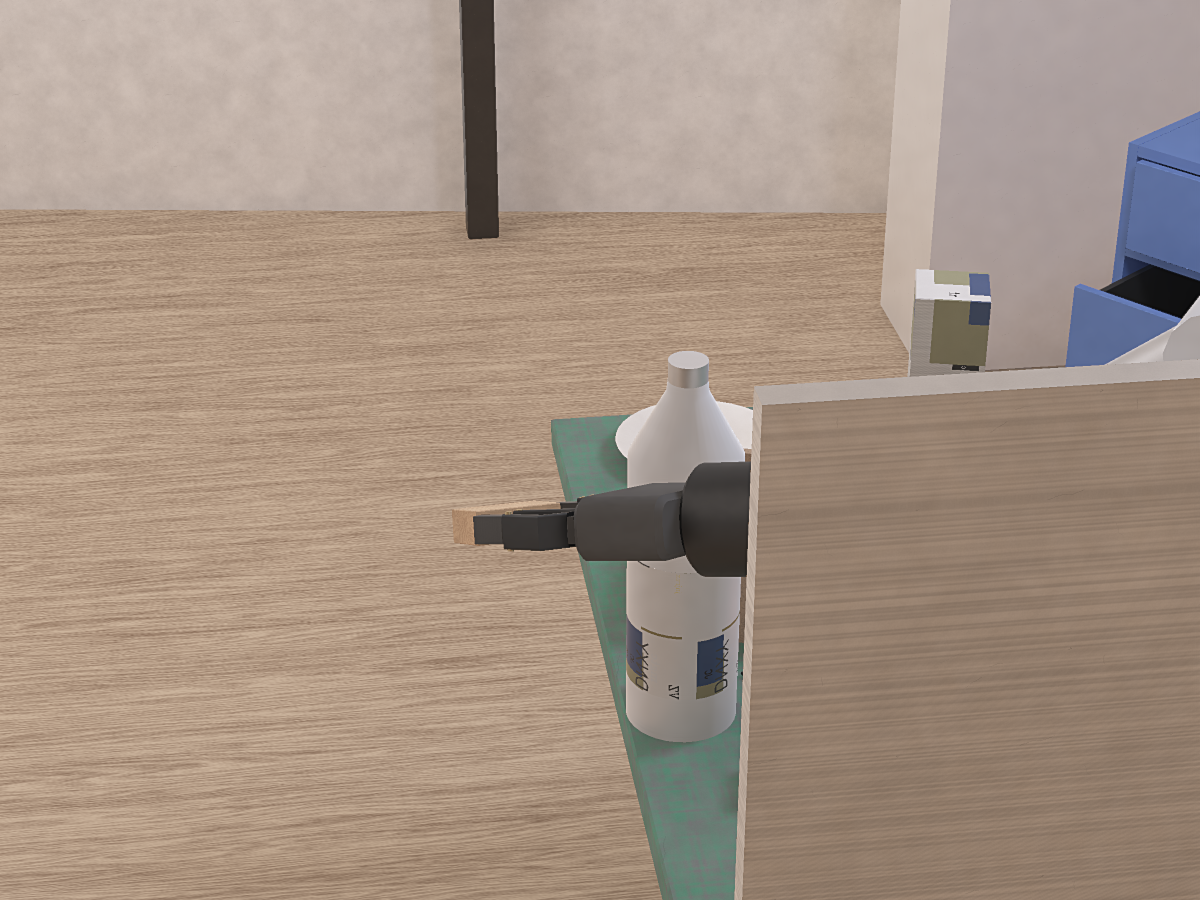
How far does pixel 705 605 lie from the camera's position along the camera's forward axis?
166.2 cm

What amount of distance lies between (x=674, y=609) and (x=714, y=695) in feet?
0.294

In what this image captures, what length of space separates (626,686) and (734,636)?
10.2cm

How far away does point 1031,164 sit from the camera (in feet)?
11.566

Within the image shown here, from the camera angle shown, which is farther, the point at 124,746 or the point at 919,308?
the point at 124,746

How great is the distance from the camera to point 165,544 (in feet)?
10.506

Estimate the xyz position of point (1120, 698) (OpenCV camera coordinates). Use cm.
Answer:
(27.6, 13.2, 116.8)

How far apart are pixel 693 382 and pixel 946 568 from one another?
1.681ft

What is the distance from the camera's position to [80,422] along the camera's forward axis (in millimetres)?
3536

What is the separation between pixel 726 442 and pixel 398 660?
54.94 inches

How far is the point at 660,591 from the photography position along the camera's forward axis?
5.441 ft

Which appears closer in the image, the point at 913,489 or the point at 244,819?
the point at 913,489

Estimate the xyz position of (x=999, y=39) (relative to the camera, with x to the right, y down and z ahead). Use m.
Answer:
(0.620, -0.637, 3.416)

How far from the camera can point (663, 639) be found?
1678 millimetres

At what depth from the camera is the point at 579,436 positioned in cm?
216.3

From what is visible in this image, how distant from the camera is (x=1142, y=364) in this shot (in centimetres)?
109.2

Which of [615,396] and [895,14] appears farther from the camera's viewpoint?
[895,14]
